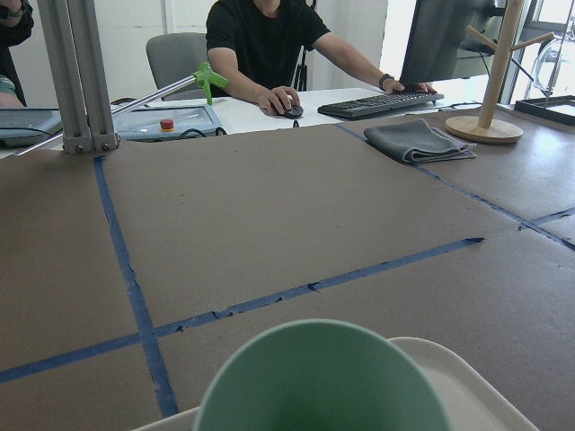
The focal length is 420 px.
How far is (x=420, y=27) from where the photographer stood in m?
0.901

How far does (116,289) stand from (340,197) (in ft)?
0.880

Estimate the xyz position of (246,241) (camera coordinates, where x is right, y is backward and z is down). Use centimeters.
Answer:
(-3.9, -39.6, 2.2)

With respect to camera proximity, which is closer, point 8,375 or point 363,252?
point 8,375

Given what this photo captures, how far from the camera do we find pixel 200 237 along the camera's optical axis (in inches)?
15.73

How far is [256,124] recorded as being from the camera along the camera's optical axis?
109.2 cm

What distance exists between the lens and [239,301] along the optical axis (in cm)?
32.0

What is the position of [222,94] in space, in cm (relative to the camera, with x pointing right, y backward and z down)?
(-21.5, -137.0, -40.4)

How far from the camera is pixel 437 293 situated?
0.338 meters

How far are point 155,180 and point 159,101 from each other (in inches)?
28.61

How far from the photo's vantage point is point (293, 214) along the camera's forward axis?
0.448 meters

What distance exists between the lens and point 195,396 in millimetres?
243

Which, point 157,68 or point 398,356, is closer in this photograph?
point 398,356

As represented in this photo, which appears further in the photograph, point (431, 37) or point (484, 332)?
point (431, 37)

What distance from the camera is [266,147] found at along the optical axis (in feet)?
2.088

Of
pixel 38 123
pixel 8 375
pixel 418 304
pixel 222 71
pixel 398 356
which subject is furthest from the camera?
pixel 222 71

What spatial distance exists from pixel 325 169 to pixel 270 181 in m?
0.088

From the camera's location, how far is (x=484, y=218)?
1.504ft

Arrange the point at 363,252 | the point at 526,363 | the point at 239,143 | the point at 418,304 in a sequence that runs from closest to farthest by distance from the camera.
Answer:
the point at 526,363 → the point at 418,304 → the point at 363,252 → the point at 239,143

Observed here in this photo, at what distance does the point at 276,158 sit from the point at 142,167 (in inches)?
7.13

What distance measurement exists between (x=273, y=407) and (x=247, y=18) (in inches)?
56.19

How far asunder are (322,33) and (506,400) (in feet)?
4.820

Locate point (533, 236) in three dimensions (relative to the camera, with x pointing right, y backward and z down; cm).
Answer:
(25.1, -42.6, 1.9)
